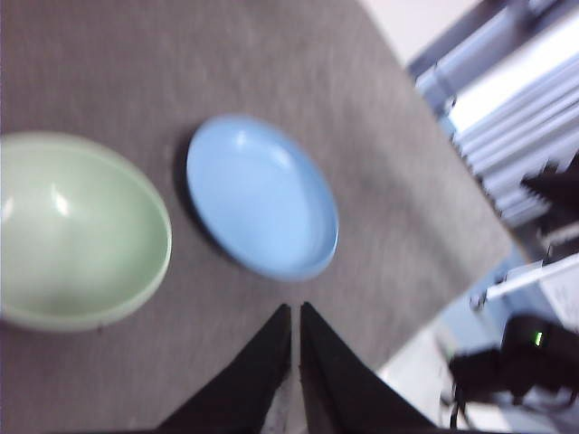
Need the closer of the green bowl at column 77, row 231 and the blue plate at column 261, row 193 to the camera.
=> green bowl
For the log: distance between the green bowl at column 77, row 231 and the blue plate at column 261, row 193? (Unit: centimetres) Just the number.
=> 20.4
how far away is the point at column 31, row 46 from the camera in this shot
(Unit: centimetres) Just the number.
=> 37.0
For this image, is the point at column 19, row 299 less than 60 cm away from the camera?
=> Yes
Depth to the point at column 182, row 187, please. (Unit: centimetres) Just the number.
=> 40.6
